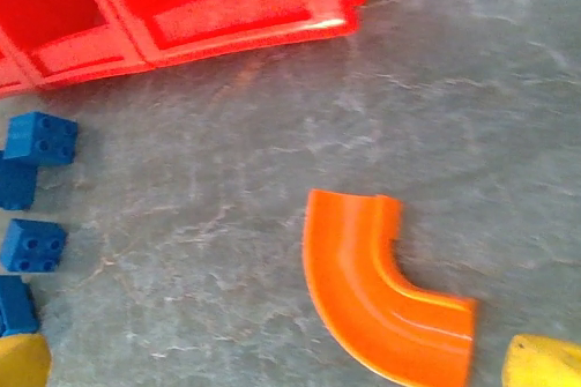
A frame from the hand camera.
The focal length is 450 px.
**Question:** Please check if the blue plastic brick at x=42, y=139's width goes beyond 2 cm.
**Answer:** Yep

